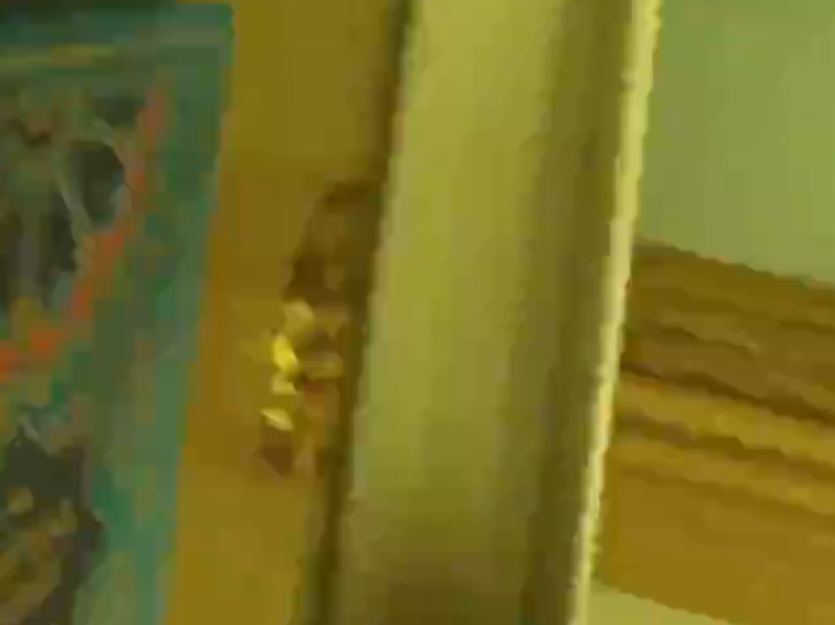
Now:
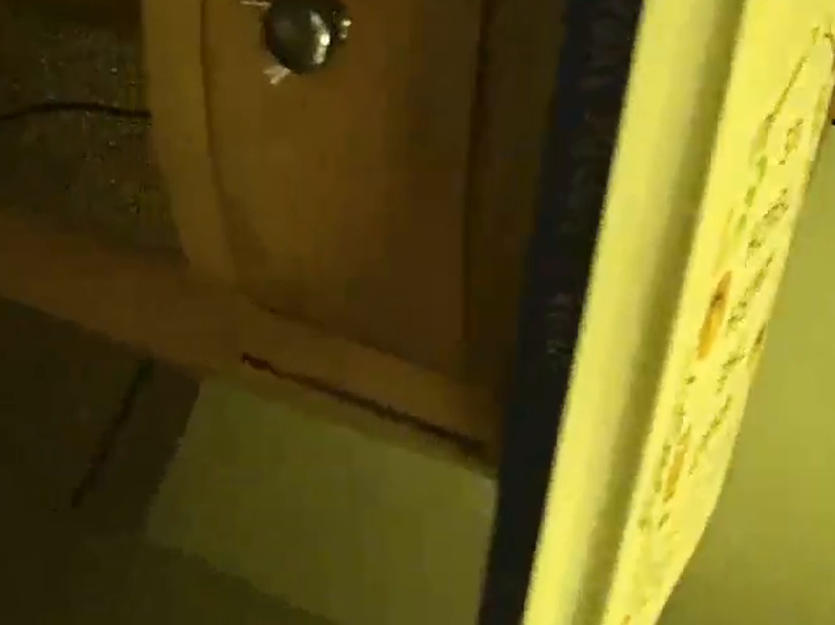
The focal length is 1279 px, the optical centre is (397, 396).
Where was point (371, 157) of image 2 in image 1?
out of view
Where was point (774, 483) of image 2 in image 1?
out of view
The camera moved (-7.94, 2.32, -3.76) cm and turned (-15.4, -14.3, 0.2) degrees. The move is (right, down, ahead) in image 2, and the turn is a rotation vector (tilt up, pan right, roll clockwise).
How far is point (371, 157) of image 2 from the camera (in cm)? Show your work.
Same point in image 1: out of view, so can't triangulate
Depth: about 31.3 cm
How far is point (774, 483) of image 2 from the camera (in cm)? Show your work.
Same point in image 1: out of view, so can't triangulate
Depth: about 123.4 cm
